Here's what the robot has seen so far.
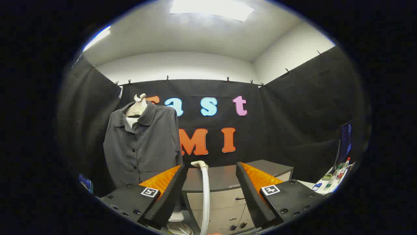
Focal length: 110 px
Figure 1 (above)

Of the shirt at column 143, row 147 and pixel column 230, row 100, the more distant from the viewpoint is pixel column 230, row 100.
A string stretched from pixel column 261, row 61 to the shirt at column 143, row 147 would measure 8.8 feet.
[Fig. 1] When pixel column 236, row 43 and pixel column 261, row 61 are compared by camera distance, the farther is pixel column 261, row 61.
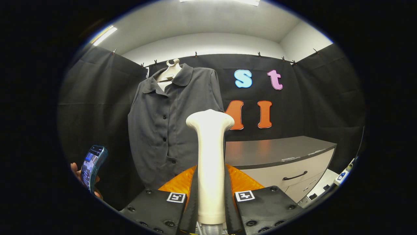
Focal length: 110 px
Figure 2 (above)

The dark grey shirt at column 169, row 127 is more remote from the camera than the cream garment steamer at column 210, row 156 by 1.0 feet.
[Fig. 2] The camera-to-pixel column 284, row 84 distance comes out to 3.4 feet.
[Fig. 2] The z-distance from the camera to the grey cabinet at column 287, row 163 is 0.9 feet.
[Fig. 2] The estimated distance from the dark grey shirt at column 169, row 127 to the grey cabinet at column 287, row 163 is 1.5 feet.
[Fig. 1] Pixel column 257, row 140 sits 4.3 feet from the camera.
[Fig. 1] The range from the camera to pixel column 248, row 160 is 4.0 feet.
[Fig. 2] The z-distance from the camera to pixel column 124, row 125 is 2.8 feet.
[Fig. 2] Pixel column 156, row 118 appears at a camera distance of 1.4 feet.
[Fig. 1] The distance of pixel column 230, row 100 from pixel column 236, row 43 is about 5.3 feet.
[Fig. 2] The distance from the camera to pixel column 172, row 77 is 1.5 feet.
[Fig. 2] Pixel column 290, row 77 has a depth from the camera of 3.4 feet.
